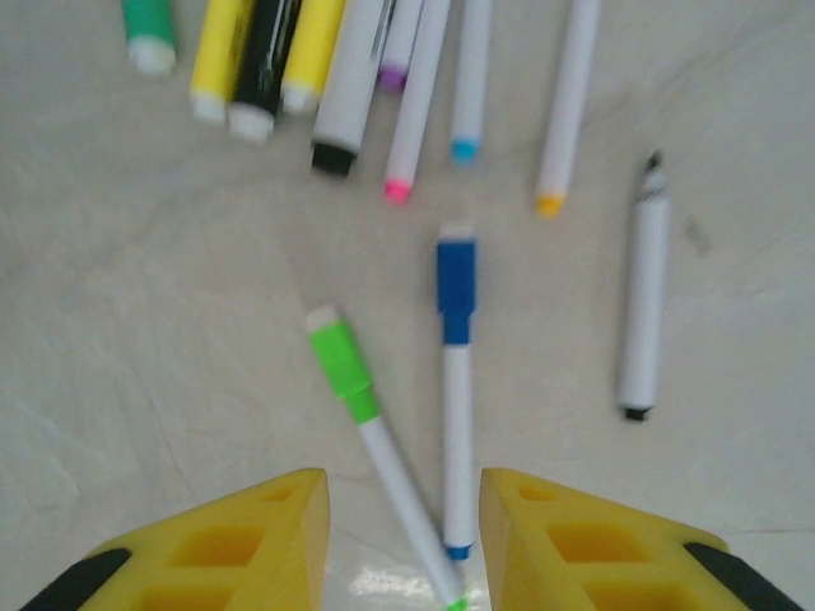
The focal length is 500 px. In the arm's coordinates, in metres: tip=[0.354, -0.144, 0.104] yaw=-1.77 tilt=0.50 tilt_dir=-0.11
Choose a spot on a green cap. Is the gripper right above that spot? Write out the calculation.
Green cap: pixel (338, 353)
Going straight down, the gripper lands at: (414, 417)
Error right in the picture: about -0.025 m
Error up in the picture: about 0.023 m
Picture right, in the arm's axes = (cos(yaw), sin(yaw)) = (cos(-1.77), sin(-1.77)) = (-0.198, -0.980)
Picture up, in the arm's axes = (-sin(yaw), cos(yaw)) = (0.980, -0.198)
Move = error right * picture right + error up * picture up = -0.025 * (-0.198, -0.980) + 0.023 * (0.980, -0.198) = (0.027, 0.020) m
New position = tip + move = (0.354, -0.144) + (0.027, 0.020) = (0.381, -0.124) m
Length of the move = sqrt(0.027^2 + 0.020^2) = 0.034 m
Lined up (within 0.02 m)? 0.034 >= 0.02, so no
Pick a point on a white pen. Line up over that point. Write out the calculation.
White pen: pixel (652, 210)
Going straight down, the gripper lands at: (414, 417)
Error right in the picture: about 0.082 m
Error up in the picture: about 0.071 m
Picture right, in the arm's axes = (cos(yaw), sin(yaw)) = (cos(-1.77), sin(-1.77)) = (-0.198, -0.980)
Picture up, in the arm's axes = (-sin(yaw), cos(yaw)) = (0.980, -0.198)
Move = error right * picture right + error up * picture up = 0.082 * (-0.198, -0.980) + 0.071 * (0.980, -0.198) = (0.053, -0.094) m
New position = tip + move = (0.354, -0.144) + (0.053, -0.094) = (0.407, -0.238) m
Length of the move = sqrt(0.053^2 + (-0.094)^2) = 0.108 m
Lined up before moving (within 0.02 m)? 0.108 >= 0.02, so no
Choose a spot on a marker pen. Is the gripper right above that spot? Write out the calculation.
Marker pen: pixel (340, 121)
Going straight down, the gripper lands at: (414, 417)
Error right in the picture: about -0.022 m
Error up in the picture: about 0.099 m
Picture right, in the arm's axes = (cos(yaw), sin(yaw)) = (cos(-1.77), sin(-1.77)) = (-0.198, -0.980)
Picture up, in the arm's axes = (-sin(yaw), cos(yaw)) = (0.980, -0.198)
Move = error right * picture right + error up * picture up = -0.022 * (-0.198, -0.980) + 0.099 * (0.980, -0.198) = (0.101, 0.002) m
New position = tip + move = (0.354, -0.144) + (0.101, 0.002) = (0.455, -0.142) m
Length of the move = sqrt(0.101^2 + 0.002^2) = 0.101 m
Lined up (within 0.02 m)? 0.101 >= 0.02, so no
